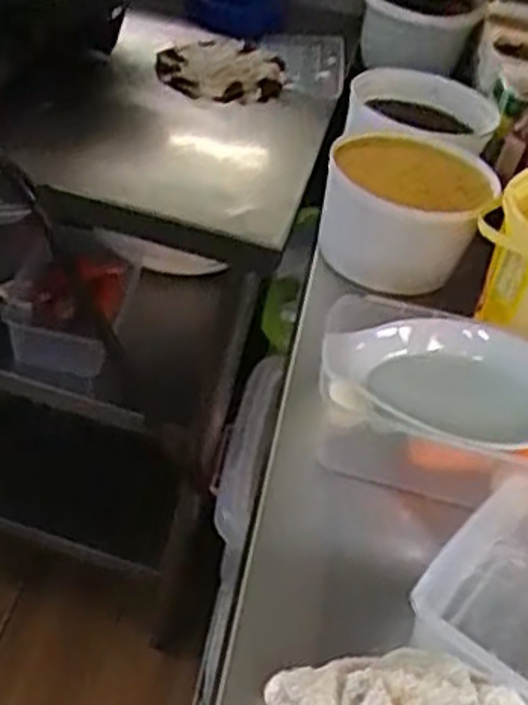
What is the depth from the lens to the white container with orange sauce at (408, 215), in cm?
95.8
